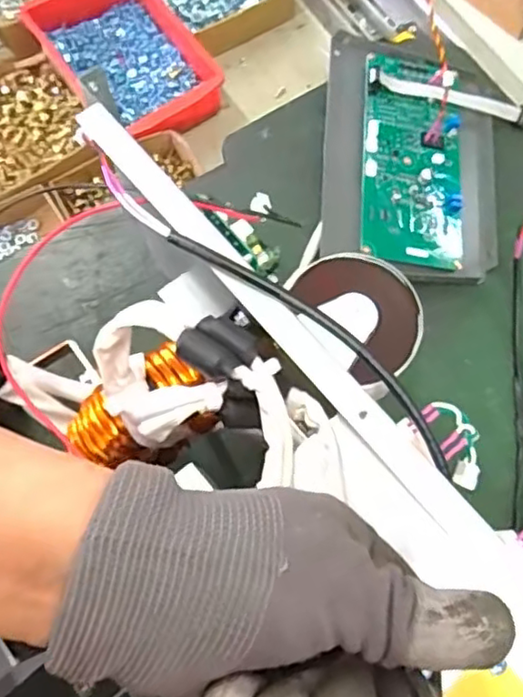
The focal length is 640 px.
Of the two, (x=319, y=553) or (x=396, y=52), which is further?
(x=396, y=52)

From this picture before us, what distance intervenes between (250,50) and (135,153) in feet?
1.557

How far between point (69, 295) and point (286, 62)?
0.388 metres

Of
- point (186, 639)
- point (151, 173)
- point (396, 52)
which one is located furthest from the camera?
point (396, 52)

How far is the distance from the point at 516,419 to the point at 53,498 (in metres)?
0.409

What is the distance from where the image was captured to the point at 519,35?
60.9 centimetres

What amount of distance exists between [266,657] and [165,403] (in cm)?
12.7

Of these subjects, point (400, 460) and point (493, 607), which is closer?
point (493, 607)

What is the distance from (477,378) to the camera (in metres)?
0.515

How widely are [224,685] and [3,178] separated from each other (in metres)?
0.565

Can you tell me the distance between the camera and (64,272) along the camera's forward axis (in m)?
0.555

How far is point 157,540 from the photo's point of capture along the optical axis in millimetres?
180

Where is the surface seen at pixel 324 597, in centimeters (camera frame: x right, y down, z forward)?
(1.8, 7.2, 18.4)

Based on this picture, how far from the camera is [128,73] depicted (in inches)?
27.67

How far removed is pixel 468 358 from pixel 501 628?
35.8cm

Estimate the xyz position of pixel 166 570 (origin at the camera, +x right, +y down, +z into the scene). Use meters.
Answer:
(-0.026, 0.061, 0.178)

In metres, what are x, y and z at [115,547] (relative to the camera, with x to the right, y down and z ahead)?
(-0.039, 0.054, 0.176)

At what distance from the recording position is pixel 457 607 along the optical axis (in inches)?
7.48

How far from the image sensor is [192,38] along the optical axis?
0.691m

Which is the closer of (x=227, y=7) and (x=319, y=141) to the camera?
(x=319, y=141)

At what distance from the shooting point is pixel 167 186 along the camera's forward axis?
12.60 inches

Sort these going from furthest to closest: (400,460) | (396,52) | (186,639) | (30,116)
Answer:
(30,116) → (396,52) → (400,460) → (186,639)

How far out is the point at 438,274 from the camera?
1.734 ft
